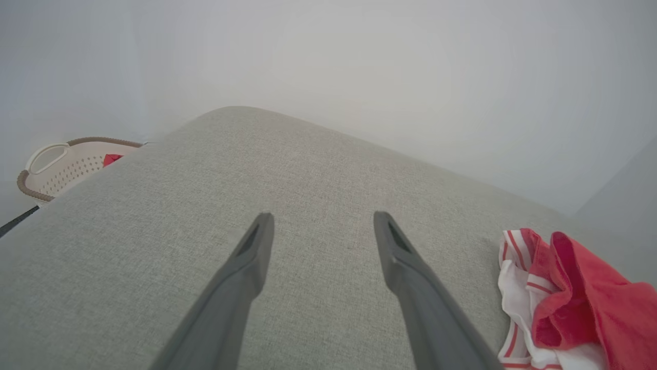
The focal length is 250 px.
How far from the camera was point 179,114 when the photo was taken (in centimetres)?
76.1

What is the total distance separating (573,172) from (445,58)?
47.8cm

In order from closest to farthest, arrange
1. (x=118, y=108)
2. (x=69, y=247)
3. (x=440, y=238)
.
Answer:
(x=69, y=247) → (x=440, y=238) → (x=118, y=108)

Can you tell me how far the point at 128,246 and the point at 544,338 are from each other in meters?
0.377

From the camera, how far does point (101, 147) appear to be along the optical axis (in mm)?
633

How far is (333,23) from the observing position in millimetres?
553

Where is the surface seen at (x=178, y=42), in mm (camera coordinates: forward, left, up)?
(636, 387, 347)

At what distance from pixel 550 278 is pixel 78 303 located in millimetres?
417

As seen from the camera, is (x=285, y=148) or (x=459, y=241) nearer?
(x=459, y=241)

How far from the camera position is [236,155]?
0.353 metres

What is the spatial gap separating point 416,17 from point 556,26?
28.1cm

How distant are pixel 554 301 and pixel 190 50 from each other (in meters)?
0.830

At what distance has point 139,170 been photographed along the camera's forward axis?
11.83 inches

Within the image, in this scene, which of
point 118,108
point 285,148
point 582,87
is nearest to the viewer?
point 285,148

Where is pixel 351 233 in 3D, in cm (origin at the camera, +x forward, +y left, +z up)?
(27.7, -2.6, -6.3)

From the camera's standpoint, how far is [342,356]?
194 millimetres

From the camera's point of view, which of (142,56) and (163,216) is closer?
(163,216)

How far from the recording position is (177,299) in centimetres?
19.9

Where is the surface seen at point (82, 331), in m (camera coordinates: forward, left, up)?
(0.172, 0.180, -0.114)

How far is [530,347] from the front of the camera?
0.205 m

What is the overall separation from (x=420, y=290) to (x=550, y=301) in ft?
0.770

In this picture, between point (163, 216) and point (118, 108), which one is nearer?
point (163, 216)

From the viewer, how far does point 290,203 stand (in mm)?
296
